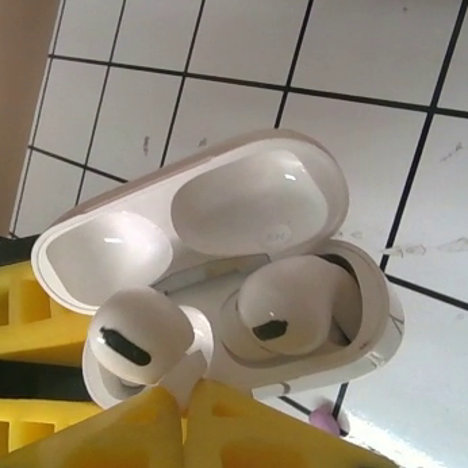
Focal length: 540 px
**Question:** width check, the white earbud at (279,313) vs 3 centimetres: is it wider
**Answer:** no

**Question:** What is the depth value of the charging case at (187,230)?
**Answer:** Approximately 9.2 centimetres.

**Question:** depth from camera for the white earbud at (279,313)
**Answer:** Roughly 8.0 centimetres from the viewpoint.

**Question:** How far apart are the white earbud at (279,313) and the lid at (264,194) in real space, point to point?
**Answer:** My estimate is 1.9 centimetres.

